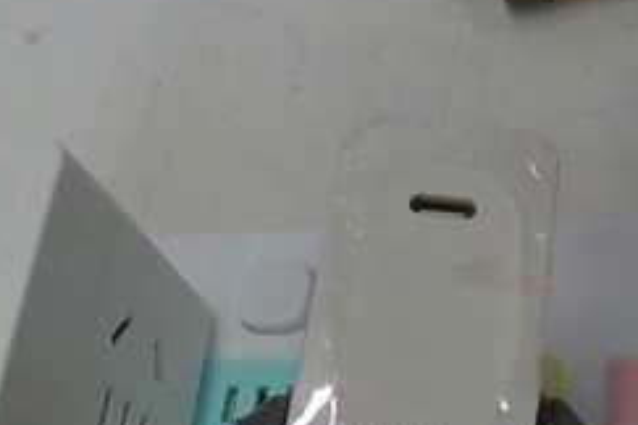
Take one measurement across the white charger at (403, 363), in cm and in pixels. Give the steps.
True span ≈ 2.8 cm
Endpoints: (304, 349), (538, 382)
Span in the image = √((538 − 304)² + (382 − 349)²) = 236 px
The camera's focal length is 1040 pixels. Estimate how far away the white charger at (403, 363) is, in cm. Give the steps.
Depth = focal length × true span / span in the image = 1040 × 2.8 / 236 = 12.3 cm
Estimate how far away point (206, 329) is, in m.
0.207
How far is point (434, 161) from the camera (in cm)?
13.3
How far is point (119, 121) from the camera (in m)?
0.288
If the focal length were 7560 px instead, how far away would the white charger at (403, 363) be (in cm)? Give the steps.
Depth = focal length × true span / span in the image = 7560 × 2.8 / 236 = 89.7 cm
